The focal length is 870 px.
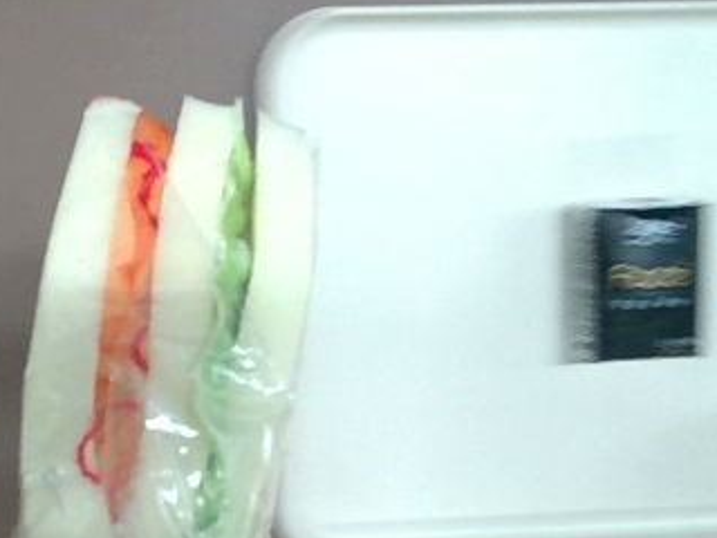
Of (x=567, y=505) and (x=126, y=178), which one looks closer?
(x=126, y=178)

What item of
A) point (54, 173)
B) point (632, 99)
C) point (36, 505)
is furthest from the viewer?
point (632, 99)

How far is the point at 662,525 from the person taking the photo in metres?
0.458

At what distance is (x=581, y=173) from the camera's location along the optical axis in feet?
1.412

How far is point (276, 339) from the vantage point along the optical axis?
0.420ft

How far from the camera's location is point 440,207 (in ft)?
1.385

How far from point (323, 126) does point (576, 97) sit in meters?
0.120

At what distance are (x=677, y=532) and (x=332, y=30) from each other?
12.05 inches

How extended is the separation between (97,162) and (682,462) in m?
0.396

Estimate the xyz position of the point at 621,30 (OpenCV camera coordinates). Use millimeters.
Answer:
(120, -110, 424)

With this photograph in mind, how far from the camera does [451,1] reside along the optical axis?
0.411 meters

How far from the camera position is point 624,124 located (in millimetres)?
430

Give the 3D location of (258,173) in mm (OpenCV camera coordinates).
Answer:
(-16, -15, 138)

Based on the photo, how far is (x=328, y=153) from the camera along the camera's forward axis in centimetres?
41.1

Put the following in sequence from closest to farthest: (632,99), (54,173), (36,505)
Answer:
(36,505) < (54,173) < (632,99)

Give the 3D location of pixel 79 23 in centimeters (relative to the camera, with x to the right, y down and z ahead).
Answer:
(-12.6, -11.1, 38.7)

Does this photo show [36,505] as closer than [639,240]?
Yes

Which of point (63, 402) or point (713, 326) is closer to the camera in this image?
point (63, 402)

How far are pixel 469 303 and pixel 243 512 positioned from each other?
0.316 meters

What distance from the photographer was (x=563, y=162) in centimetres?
42.8

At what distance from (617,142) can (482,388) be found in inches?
5.25

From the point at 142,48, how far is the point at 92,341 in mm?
297

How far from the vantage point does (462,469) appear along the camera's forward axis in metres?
0.440
